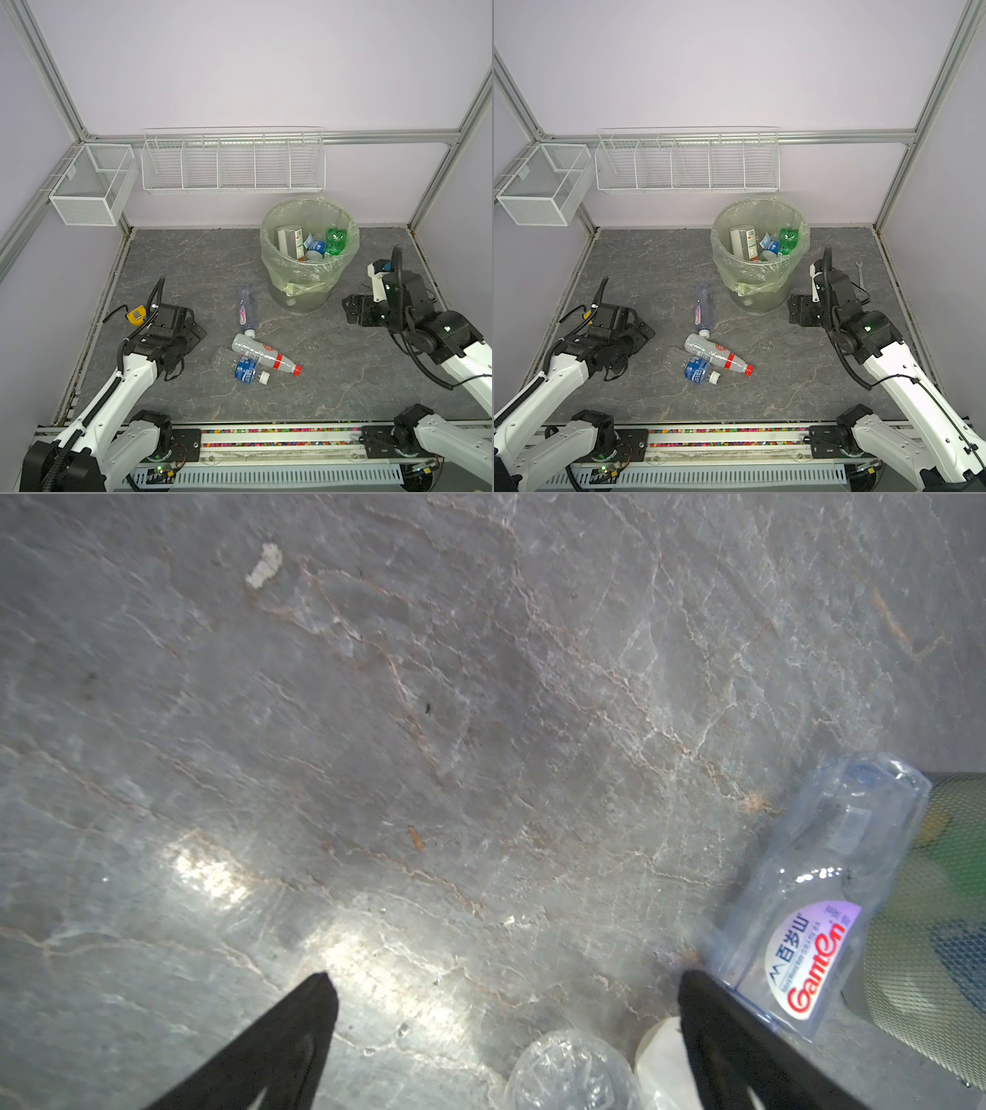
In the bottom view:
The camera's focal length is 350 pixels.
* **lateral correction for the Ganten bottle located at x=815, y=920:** Right
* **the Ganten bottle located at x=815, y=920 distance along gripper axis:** 7.0 cm
